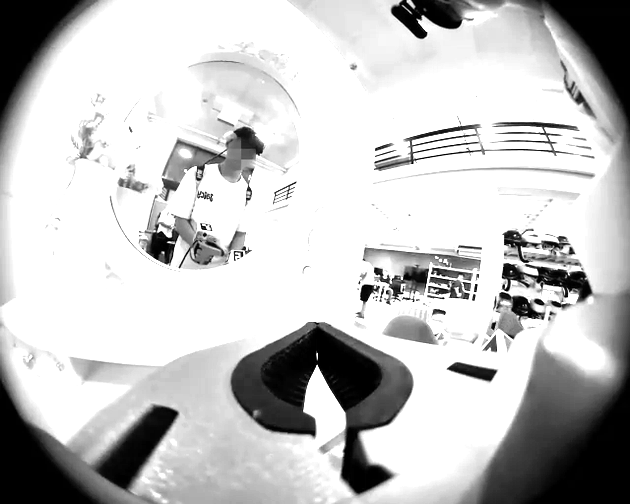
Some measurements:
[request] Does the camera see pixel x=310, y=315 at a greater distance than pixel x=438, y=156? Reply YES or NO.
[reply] NO
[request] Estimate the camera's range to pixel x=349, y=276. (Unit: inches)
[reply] 24.2 inches
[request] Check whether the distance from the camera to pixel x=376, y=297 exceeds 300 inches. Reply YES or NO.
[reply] NO
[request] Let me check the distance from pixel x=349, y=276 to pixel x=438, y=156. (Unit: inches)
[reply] 121.7 inches
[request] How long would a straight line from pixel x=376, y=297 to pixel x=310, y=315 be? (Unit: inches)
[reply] 207.2 inches
